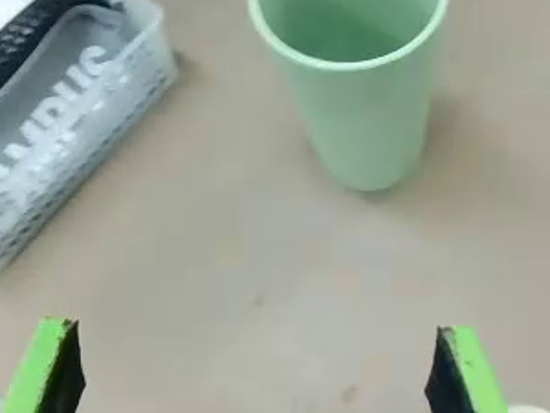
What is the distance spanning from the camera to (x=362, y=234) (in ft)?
1.129

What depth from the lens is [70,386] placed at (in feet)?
0.434

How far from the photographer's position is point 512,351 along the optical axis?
12.35 inches

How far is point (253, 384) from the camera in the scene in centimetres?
33.5

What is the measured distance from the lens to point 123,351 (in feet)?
1.151

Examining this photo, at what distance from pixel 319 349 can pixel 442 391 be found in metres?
0.210

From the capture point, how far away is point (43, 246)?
374 millimetres

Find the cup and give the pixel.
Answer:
[352,46]

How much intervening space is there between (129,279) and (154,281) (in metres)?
0.015

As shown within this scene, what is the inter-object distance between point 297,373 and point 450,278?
3.53 inches

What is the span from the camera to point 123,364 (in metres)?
0.349

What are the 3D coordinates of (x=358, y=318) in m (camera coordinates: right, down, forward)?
(0.042, 0.057, 0.334)

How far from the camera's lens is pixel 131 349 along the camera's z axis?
35.0cm

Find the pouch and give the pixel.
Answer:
(32,122)

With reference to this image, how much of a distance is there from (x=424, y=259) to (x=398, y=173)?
46mm

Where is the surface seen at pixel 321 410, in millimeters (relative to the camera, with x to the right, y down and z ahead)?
(25, 102, 325)
